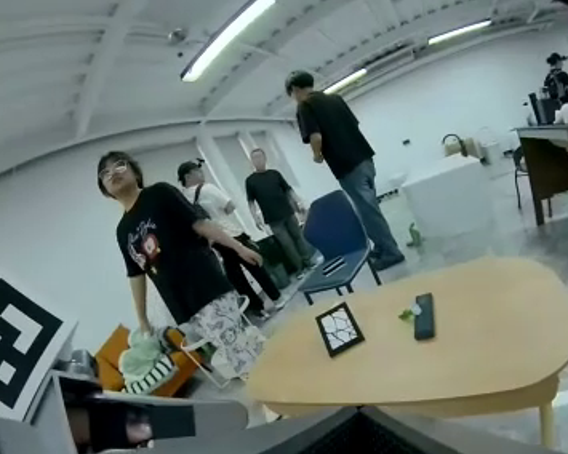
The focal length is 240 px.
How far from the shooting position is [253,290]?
2.588 m

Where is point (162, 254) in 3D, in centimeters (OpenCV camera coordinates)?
(-54.2, 10.4, 108.2)

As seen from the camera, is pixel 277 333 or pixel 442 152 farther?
pixel 442 152

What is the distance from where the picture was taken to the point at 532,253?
972 mm

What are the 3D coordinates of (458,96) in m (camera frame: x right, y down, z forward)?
(3.207, -2.867, 3.902)

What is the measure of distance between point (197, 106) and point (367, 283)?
3.593 m

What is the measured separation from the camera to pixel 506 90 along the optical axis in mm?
3300

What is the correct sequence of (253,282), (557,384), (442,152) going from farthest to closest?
1. (442,152)
2. (253,282)
3. (557,384)

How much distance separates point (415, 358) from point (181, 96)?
391.3cm

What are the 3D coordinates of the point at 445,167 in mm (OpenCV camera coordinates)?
(1491, -662, 1999)

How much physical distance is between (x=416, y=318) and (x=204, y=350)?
207.0cm

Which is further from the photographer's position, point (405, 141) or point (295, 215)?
point (405, 141)

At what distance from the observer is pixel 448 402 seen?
0.281m

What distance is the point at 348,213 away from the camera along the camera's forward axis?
4.645 feet

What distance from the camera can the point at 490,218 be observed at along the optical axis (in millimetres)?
1640

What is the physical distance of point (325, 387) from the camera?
1.624ft

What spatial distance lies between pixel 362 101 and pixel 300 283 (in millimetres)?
4387

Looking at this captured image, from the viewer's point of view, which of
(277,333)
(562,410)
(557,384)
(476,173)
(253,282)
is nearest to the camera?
(557,384)

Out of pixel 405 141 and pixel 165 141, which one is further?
pixel 405 141

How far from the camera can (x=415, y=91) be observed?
4396 mm

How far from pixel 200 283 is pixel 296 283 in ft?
6.492

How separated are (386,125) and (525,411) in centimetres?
559.3

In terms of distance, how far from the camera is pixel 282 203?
306.6 centimetres
